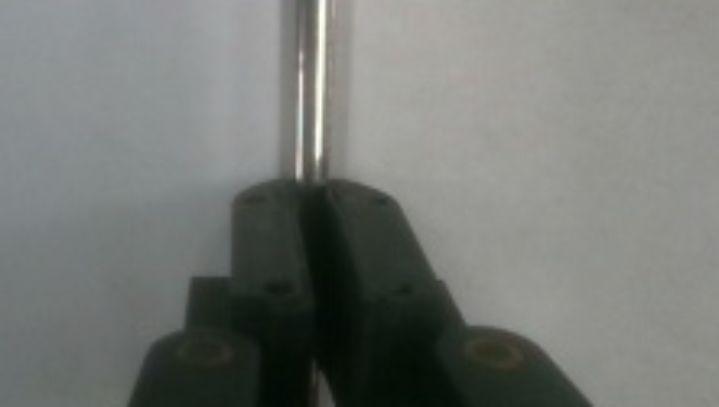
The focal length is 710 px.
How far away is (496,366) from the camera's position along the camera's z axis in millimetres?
69

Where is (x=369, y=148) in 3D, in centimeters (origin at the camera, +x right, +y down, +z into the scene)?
(0.1, -0.8, 10.9)

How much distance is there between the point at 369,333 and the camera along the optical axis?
7.2cm

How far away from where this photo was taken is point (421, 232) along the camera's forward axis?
113 mm

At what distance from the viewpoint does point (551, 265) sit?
117 millimetres

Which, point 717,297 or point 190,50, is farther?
point 717,297

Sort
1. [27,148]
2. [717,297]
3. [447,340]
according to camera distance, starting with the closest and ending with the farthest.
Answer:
1. [447,340]
2. [27,148]
3. [717,297]

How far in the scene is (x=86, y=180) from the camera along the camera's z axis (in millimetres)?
103

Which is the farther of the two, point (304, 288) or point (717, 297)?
point (717, 297)

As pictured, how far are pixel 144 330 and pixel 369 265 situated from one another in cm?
4.9

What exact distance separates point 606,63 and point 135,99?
7.1 cm

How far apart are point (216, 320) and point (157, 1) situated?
51 millimetres

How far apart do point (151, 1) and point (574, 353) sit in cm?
8.6

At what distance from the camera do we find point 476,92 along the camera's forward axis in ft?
0.360

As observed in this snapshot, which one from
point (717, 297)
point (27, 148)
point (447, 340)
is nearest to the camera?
point (447, 340)

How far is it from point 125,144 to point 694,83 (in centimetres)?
8.6

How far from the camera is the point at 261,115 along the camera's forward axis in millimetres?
105

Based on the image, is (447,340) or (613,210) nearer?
(447,340)

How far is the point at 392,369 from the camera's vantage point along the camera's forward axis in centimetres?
7.3

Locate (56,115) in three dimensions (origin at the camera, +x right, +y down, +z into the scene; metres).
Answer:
(-0.045, -0.013, 0.100)

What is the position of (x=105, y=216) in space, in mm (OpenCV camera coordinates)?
(-39, 2, 104)

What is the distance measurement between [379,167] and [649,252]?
0.147 ft

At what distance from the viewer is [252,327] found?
7.1 centimetres
